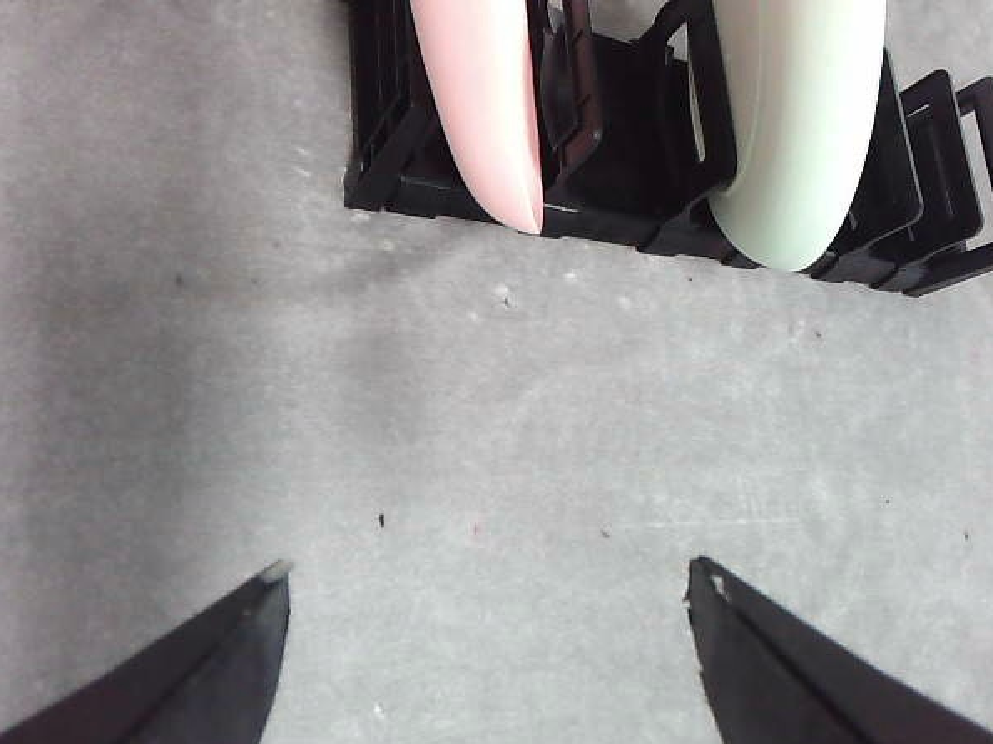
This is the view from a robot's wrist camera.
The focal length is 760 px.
The gap from the gripper tips to the rack at 612,151 is around 323 millimetres.
